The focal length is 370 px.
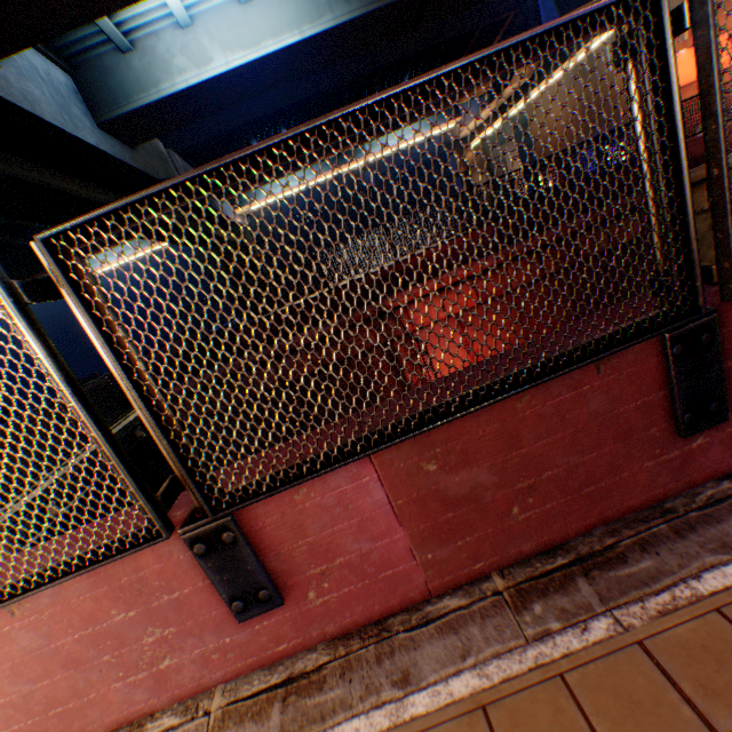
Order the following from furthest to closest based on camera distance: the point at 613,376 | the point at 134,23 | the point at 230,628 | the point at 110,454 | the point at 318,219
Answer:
the point at 134,23, the point at 230,628, the point at 613,376, the point at 110,454, the point at 318,219

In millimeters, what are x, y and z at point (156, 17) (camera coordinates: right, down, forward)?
(-5528, -9174, 9641)

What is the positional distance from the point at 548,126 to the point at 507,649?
35.1m

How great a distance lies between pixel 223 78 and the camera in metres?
10.7

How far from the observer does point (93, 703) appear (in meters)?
1.93

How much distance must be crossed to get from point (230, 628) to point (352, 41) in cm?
1506

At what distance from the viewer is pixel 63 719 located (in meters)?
1.94

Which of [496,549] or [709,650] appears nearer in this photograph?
[709,650]

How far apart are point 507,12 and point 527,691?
24.9 m

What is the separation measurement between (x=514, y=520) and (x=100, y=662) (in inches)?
88.5

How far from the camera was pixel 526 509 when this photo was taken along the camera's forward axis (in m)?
1.91

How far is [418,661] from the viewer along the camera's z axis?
1.74 metres

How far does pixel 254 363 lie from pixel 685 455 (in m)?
11.4

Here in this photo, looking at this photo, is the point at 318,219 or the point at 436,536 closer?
the point at 318,219

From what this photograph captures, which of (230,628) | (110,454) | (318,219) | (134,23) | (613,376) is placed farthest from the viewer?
(134,23)

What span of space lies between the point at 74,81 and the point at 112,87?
97cm

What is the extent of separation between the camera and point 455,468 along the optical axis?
70.9 inches

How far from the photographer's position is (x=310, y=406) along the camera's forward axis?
42.0 ft

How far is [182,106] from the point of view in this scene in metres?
11.2

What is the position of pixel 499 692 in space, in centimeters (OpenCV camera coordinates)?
(56, 137, 153)

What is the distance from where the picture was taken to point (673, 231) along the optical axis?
4.66ft

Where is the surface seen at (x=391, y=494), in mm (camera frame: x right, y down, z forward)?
(126, 632, 1799)

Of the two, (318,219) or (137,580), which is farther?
(137,580)
